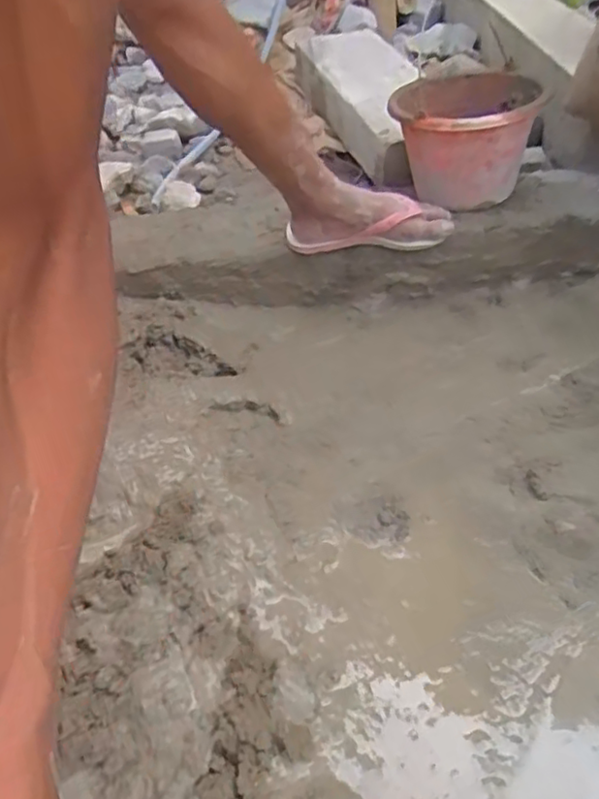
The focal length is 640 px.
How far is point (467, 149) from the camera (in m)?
0.94
